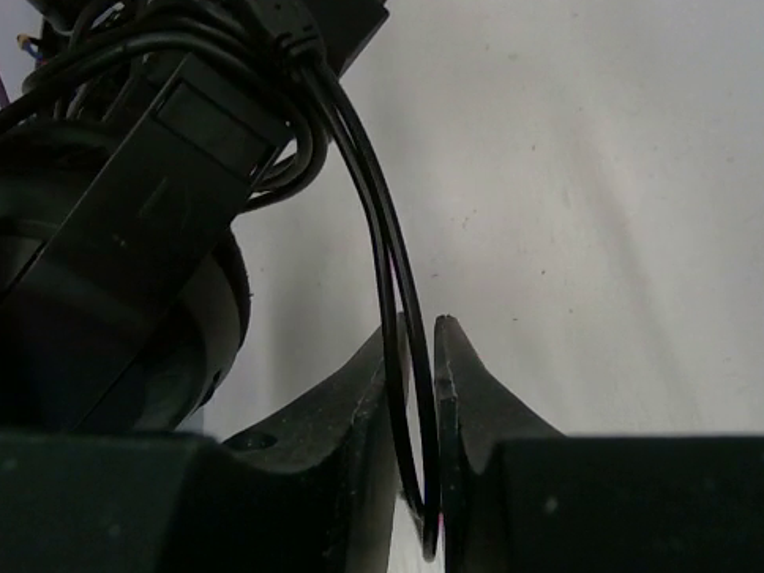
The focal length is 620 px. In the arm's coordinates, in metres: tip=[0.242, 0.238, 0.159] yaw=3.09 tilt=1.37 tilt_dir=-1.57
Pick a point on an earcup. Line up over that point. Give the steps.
Earcup: pixel (100, 303)
Where the gripper would land: (509, 445)
Offset right in the image: about -0.047 m
Offset up in the image: about -0.009 m, after correcting for the viewing angle (in raw pixels, the point is above the landing spot)
Image right, in the arm's axes = (cos(yaw), sin(yaw)) = (cos(3.09), sin(3.09)) = (-0.999, 0.052)
Image up, in the arm's axes = (-sin(yaw), cos(yaw)) = (-0.052, -0.999)
Move = offset right * image right + offset up * image up = -0.047 * (-0.999, 0.052) + (-0.009) * (-0.052, -0.999) = (0.047, 0.007) m
New position = tip + move = (0.242, 0.238) + (0.047, 0.007) = (0.289, 0.245) m
Distance to move = sqrt(0.047^2 + 0.007^2) = 0.048 m
Lined up to begin with (within 0.02 m)? 0.048 >= 0.02, so no
